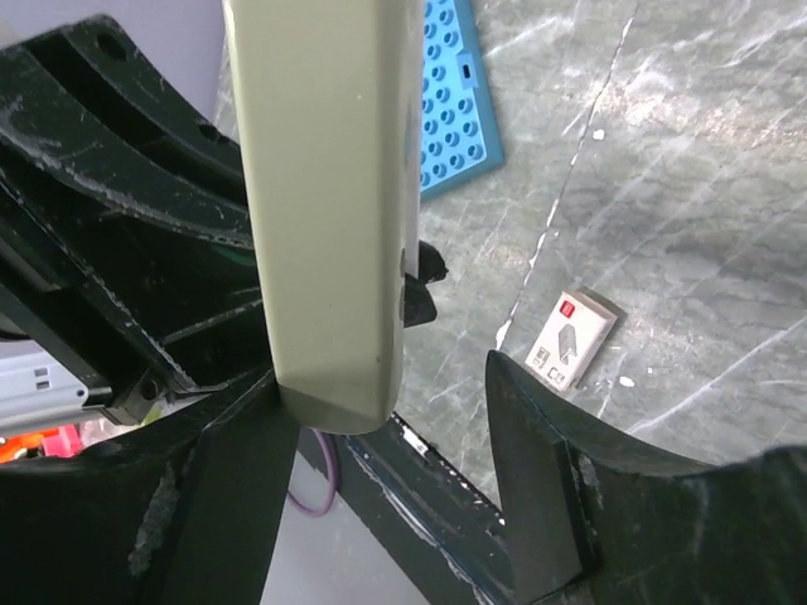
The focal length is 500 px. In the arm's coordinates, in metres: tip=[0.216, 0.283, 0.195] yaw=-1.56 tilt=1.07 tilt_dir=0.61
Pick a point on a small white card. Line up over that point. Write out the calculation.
Small white card: pixel (570, 335)
Spot straight below the gripper: (643, 317)
Gap right in the image ≈ -0.035 m
Gap up in the image ≈ -0.012 m
Image right, in the arm's axes = (cos(yaw), sin(yaw)) = (cos(-1.56), sin(-1.56)) = (0.011, -1.000)
Image up, in the arm's axes = (-sin(yaw), cos(yaw)) = (1.000, 0.011)
Move = gap right × image right + gap up × image up = -0.035 × (0.011, -1.000) + (-0.012) × (1.000, 0.011) = (-0.012, 0.035) m
Target = tip + move = (0.216, 0.283) + (-0.012, 0.035) = (0.204, 0.318) m
Distance to move = √((-0.012)² + 0.035²) = 0.037 m
Lined up before the move (within 0.02 m)? 0.037 ≥ 0.02, so no
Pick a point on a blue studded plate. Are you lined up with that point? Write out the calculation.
Blue studded plate: pixel (454, 101)
Spot straight below the gripper: (643, 317)
Gap right in the image ≈ -0.119 m
Gap up in the image ≈ 0.139 m
Image right, in the arm's axes = (cos(yaw), sin(yaw)) = (cos(-1.56), sin(-1.56)) = (0.011, -1.000)
Image up, in the arm's axes = (-sin(yaw), cos(yaw)) = (1.000, 0.011)
Move = gap right × image right + gap up × image up = -0.119 × (0.011, -1.000) + 0.139 × (1.000, 0.011) = (0.138, 0.121) m
Target = tip + move = (0.216, 0.283) + (0.138, 0.121) = (0.354, 0.404) m
Distance to move = √(0.138² + 0.121²) = 0.184 m
Lined up (within 0.02 m)? 0.184 ≥ 0.02, so no
